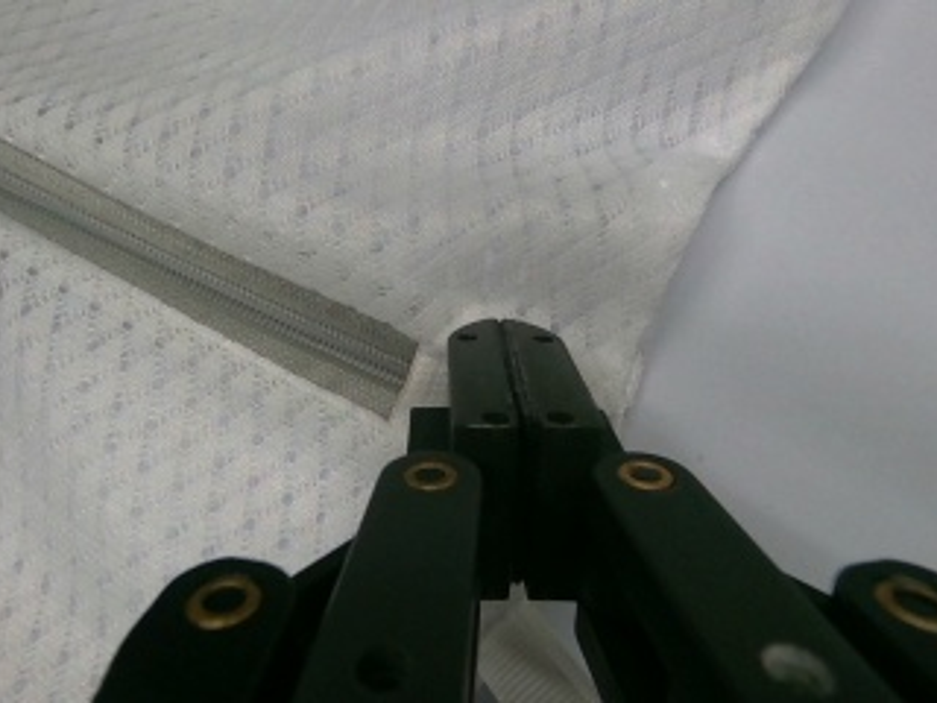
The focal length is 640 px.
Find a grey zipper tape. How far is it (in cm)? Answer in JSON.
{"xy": [147, 270], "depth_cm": 12.9}
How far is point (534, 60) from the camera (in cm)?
14.7
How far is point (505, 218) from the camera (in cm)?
12.4
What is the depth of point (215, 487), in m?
0.104
